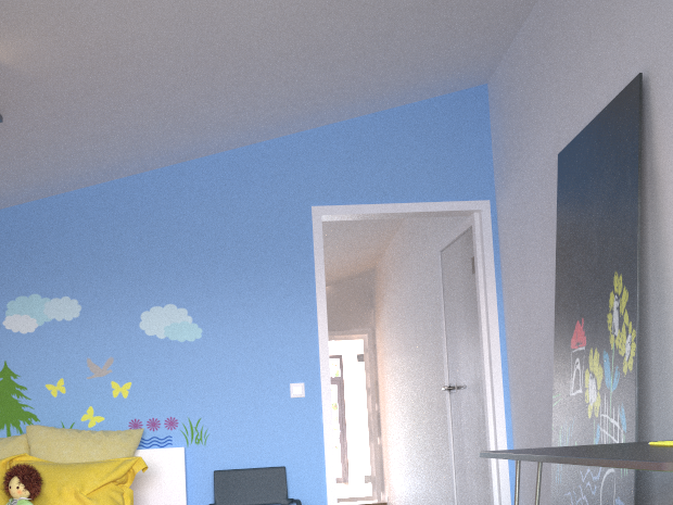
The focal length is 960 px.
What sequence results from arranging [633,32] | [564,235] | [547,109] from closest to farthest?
[633,32] < [564,235] < [547,109]

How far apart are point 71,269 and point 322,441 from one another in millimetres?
1688

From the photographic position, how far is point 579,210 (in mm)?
3955

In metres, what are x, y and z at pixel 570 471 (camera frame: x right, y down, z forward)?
(0.94, 0.88, 3.79)

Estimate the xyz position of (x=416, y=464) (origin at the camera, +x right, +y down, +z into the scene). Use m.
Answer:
(0.76, 2.00, 8.94)

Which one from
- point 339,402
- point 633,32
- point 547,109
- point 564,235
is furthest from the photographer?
point 339,402

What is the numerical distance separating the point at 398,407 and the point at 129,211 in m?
5.24

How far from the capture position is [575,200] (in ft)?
13.2

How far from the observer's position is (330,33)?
436cm

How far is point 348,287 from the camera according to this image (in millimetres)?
12077

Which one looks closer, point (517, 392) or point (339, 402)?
point (517, 392)

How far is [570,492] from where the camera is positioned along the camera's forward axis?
3775mm

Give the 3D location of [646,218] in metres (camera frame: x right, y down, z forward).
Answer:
(1.10, -0.12, 3.43)

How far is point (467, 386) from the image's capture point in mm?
5884

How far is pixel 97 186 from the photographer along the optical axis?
17.9 ft

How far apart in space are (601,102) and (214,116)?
78.7 inches

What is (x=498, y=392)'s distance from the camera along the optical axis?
539 centimetres

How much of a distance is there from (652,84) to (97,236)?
3.21 m

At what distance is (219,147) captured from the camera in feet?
17.9

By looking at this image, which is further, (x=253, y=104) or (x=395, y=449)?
(x=395, y=449)

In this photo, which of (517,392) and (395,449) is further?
(395,449)

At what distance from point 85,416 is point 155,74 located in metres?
2.01

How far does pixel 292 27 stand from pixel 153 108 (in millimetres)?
842
